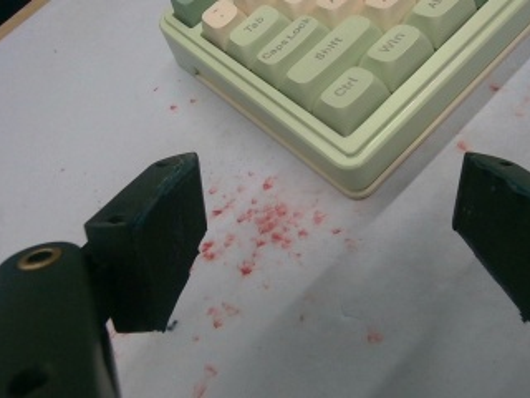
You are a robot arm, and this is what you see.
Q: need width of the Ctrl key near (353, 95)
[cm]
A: 2.2 centimetres
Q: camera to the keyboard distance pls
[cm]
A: 12.5 centimetres
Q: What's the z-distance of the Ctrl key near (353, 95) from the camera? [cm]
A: 11.9 centimetres
